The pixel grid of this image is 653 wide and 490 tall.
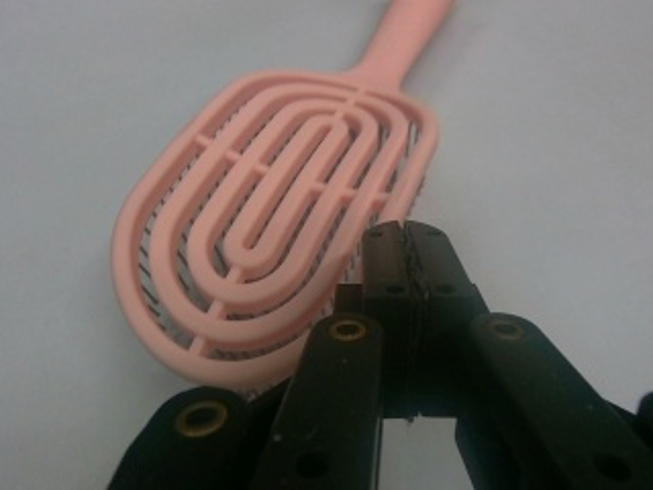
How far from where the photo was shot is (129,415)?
5.06 inches

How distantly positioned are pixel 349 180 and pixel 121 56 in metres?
0.159

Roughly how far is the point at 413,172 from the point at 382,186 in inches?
0.44

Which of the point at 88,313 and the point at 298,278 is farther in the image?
the point at 88,313

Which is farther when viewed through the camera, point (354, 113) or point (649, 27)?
point (649, 27)

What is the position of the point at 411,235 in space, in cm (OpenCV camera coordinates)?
(1.9, -0.2, 9.8)

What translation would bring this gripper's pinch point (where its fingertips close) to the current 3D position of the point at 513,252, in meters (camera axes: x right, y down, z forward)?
(0.048, -0.005, 0.040)

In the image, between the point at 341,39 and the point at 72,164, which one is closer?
the point at 72,164

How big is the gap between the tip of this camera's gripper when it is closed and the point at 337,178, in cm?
3.2

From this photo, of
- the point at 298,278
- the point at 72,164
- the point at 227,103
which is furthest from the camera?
the point at 72,164

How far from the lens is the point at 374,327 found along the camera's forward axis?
0.073 metres

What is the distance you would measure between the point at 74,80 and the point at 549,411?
0.759ft

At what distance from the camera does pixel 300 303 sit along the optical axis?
9.6 cm

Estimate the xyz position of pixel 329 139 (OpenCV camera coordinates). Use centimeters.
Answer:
(0.1, -3.3, 13.9)

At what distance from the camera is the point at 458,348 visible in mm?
76

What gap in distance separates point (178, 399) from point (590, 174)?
0.572 feet

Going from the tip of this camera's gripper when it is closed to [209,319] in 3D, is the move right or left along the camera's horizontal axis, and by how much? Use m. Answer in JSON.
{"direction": "left", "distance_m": 0.047}

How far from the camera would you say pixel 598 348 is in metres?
0.133

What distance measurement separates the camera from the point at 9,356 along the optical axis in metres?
0.140

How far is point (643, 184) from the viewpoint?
16.8 centimetres

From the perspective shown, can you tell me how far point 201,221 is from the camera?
12.2 centimetres

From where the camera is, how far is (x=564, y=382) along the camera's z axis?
0.059 meters

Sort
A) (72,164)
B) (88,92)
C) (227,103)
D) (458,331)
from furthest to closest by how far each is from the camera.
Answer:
(88,92), (72,164), (227,103), (458,331)

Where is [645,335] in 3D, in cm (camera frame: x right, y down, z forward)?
(10.3, 2.9, 13.5)

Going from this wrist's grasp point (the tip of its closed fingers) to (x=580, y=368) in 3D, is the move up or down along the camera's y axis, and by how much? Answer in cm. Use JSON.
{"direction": "down", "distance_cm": 3.0}

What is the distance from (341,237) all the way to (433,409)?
43mm
